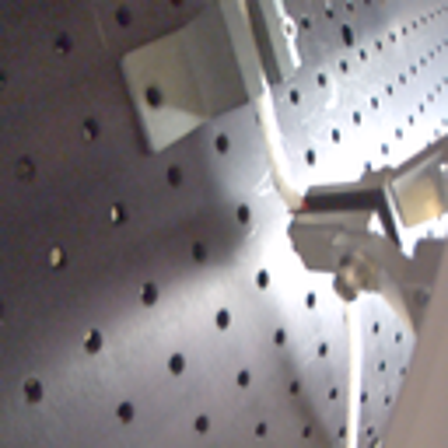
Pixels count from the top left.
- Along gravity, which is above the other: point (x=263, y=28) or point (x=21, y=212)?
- point (x=263, y=28)
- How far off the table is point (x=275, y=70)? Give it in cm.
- 2.6 centimetres
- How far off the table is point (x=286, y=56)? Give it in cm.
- 2.9 centimetres
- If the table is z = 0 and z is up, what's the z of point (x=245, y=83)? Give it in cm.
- 2.9 centimetres
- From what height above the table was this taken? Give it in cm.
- 12.3 centimetres
